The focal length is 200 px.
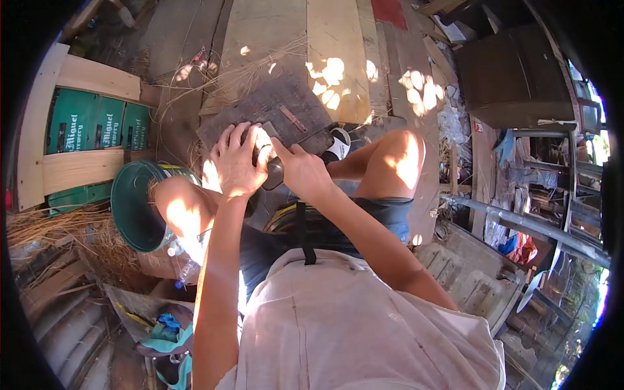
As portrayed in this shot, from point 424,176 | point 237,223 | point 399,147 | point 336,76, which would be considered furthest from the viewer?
point 424,176

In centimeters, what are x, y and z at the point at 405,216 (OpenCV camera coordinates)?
(21.3, 2.1, 42.4)

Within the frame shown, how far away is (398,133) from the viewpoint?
1.297 ft

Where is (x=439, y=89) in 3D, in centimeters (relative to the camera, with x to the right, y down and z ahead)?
(88.0, -81.5, 98.9)

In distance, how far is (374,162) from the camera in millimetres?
436

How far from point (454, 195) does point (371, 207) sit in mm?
1050

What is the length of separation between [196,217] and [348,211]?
292 mm

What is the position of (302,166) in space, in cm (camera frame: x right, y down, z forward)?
(-1.6, -6.8, 33.4)

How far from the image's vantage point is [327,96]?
0.75m

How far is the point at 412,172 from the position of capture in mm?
379

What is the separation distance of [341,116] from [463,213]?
3.811ft

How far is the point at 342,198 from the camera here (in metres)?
0.34

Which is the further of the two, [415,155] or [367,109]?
[367,109]

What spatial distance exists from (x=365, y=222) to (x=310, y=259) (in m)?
0.14

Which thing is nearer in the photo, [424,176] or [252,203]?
[252,203]

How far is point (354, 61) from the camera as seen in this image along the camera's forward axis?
0.72m

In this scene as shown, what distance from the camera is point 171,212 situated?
0.33m

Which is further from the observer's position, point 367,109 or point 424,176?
point 424,176

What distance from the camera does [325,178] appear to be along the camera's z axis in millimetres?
347

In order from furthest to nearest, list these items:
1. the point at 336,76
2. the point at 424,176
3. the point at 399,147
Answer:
the point at 424,176, the point at 336,76, the point at 399,147

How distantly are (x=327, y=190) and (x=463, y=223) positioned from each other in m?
1.39

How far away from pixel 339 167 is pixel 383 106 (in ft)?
1.43

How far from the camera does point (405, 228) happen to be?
439mm
